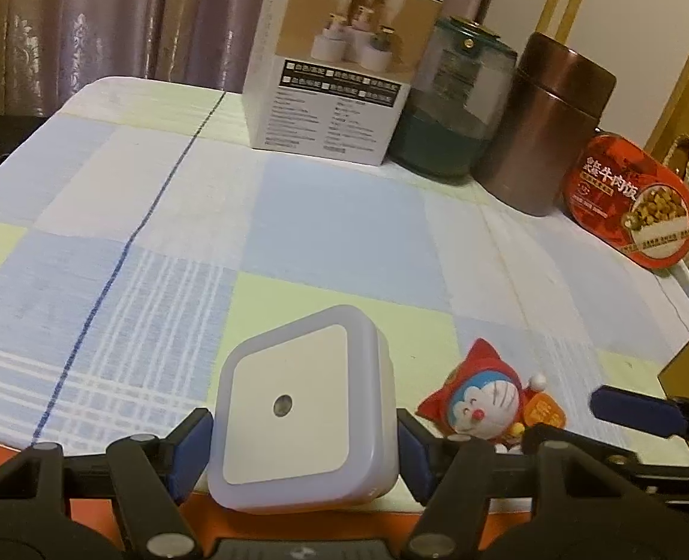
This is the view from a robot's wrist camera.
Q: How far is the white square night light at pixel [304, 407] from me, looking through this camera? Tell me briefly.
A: It's roughly 12.8 centimeters from the lens.
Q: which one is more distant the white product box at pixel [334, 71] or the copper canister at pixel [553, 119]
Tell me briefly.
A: The copper canister is more distant.
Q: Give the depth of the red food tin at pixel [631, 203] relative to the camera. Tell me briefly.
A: The depth is 48.5 centimeters.
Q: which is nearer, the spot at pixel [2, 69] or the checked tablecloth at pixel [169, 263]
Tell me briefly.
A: The checked tablecloth at pixel [169, 263], it seems.
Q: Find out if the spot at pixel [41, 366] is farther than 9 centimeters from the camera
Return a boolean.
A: True
